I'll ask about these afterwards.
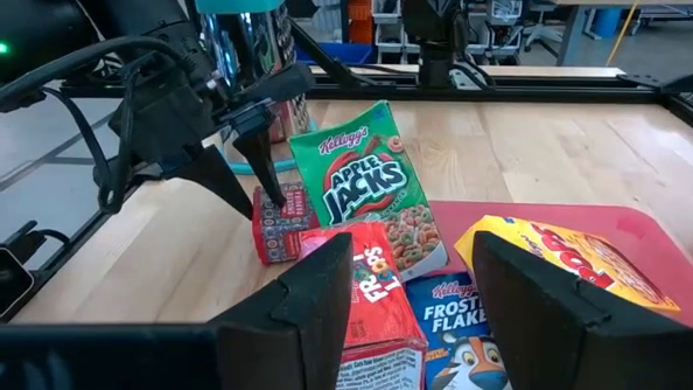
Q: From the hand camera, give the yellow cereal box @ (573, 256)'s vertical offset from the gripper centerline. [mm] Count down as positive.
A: 72
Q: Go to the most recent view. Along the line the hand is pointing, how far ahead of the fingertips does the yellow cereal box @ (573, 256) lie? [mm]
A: 111
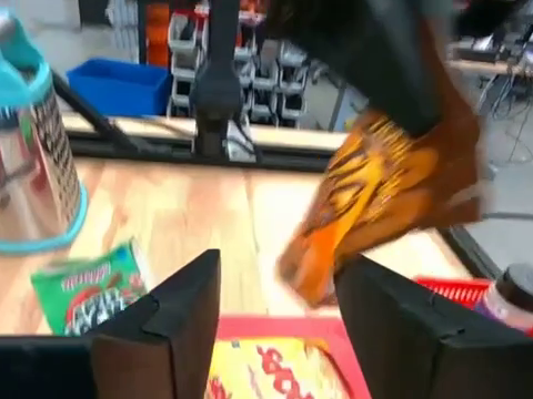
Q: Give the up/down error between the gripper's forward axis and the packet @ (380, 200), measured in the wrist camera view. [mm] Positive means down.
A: -16
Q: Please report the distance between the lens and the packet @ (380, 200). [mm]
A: 115
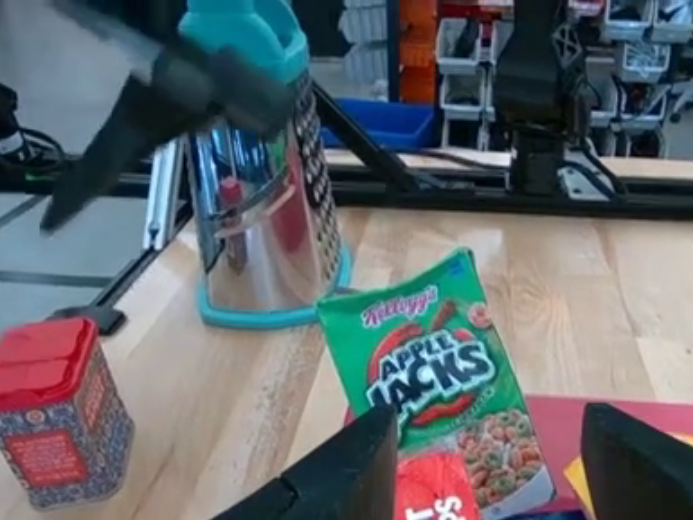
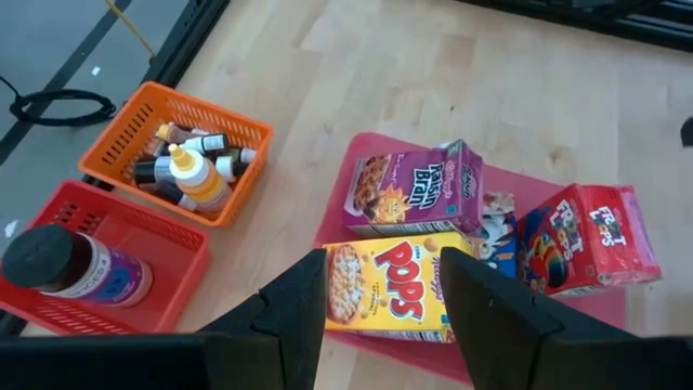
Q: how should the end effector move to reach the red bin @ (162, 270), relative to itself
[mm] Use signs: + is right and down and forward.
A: (-193, 126, 198)
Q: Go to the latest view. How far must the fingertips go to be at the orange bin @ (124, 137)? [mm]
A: 352
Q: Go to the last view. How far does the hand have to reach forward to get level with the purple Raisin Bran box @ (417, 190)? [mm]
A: 186
